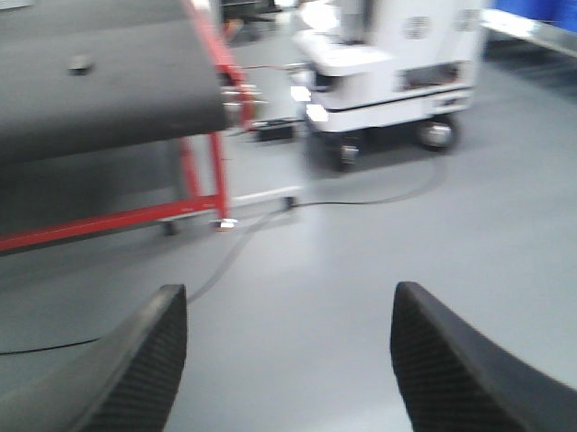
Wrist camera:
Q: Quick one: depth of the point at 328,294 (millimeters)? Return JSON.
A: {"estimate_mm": 1522}
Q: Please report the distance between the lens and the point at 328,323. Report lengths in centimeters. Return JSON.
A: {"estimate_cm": 142.5}
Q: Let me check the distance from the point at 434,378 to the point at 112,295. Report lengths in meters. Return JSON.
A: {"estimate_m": 1.599}
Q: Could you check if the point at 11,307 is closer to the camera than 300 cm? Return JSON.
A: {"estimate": true}
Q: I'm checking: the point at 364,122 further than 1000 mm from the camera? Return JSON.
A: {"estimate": true}
